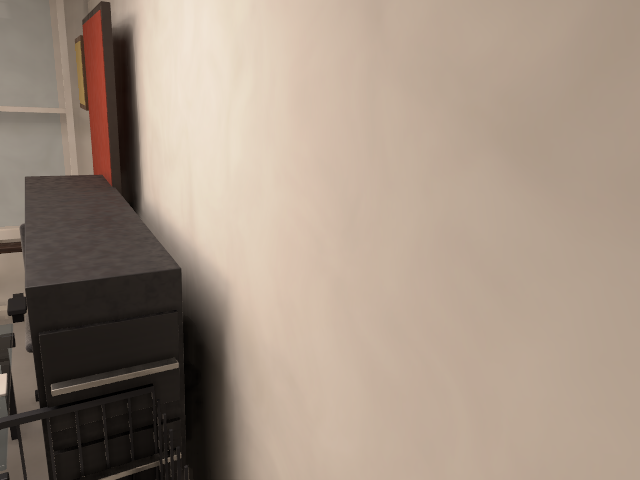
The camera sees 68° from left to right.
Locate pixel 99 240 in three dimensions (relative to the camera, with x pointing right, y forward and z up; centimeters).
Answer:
(-80.4, 174.5, -0.2)

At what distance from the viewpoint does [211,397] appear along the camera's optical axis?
6.326 ft

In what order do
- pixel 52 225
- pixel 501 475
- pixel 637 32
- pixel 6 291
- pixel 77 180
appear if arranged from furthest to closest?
pixel 6 291
pixel 77 180
pixel 52 225
pixel 501 475
pixel 637 32

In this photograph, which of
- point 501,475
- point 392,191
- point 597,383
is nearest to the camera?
point 597,383

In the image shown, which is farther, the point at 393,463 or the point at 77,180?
the point at 77,180

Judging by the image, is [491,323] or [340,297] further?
[340,297]

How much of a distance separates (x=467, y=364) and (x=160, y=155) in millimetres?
1954

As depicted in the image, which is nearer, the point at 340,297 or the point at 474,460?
the point at 474,460

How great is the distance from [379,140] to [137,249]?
1139 mm

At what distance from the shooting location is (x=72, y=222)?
6.380ft

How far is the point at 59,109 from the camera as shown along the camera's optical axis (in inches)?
157.72

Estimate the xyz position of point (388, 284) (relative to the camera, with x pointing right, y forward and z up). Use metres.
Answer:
(0.122, 0.855, -0.079)

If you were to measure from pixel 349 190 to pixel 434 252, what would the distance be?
0.823 ft

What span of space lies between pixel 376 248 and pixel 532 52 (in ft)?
1.364

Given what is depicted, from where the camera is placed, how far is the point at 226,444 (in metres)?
1.811

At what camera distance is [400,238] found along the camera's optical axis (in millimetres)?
814

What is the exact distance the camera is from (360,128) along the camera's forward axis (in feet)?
2.897

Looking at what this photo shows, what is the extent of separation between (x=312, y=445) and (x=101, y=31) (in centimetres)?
228.8

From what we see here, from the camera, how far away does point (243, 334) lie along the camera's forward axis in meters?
1.533

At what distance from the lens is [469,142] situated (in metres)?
0.666

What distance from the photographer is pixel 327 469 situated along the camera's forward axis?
1.125 meters

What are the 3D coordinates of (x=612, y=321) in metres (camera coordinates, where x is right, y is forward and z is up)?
(0.318, 0.520, -0.088)

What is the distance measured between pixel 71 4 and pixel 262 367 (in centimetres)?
400.7
